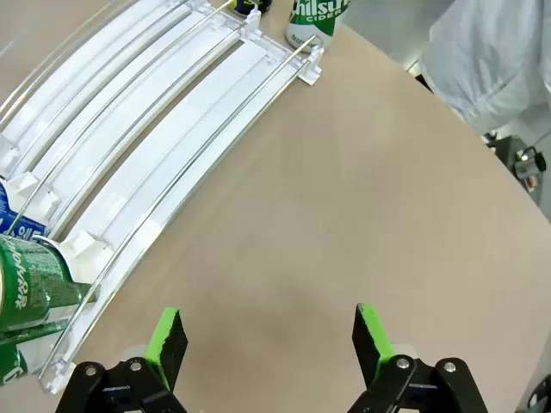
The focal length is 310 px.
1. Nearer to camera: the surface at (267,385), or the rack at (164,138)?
surface at (267,385)
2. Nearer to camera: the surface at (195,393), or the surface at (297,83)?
surface at (195,393)
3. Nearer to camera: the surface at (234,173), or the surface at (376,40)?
surface at (234,173)
